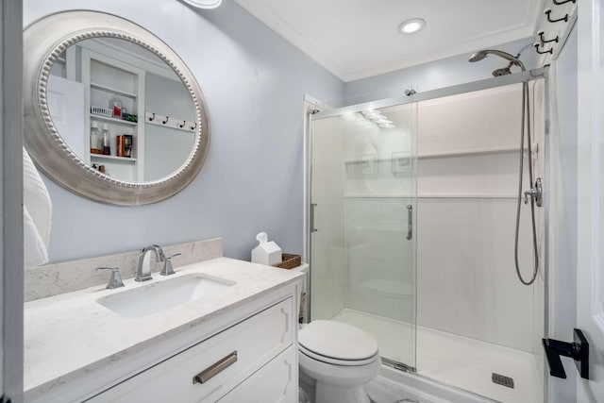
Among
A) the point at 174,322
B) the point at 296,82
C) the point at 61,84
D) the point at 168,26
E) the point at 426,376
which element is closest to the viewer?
the point at 174,322

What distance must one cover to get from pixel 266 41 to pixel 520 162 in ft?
6.48

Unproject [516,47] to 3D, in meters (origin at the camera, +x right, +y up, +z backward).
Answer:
(1.60, 1.15, -2.02)

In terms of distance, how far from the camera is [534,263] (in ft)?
6.02

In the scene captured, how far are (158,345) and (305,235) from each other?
1.61m

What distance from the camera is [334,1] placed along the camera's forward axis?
1.68m

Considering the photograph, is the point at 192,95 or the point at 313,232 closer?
the point at 192,95

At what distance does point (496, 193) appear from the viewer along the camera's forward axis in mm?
2115

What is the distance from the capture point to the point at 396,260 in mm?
2086

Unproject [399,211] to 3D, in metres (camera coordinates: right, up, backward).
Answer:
(0.74, -0.08, -2.04)

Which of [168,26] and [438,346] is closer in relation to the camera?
[168,26]

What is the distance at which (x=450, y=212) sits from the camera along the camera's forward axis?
2.29 meters

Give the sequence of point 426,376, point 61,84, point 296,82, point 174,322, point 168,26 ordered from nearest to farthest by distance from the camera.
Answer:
point 174,322 → point 61,84 → point 168,26 → point 426,376 → point 296,82

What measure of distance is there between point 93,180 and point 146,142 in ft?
0.89

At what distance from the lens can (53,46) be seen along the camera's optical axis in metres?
0.92

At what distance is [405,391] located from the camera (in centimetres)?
168

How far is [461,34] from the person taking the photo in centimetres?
203

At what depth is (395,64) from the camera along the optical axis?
2.43m

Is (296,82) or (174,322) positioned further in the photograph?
(296,82)

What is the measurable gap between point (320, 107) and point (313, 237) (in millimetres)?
1123

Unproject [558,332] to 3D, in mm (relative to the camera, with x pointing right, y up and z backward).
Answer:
(1053, -539, -1110)

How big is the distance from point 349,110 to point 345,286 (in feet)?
5.00

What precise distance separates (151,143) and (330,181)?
4.86ft
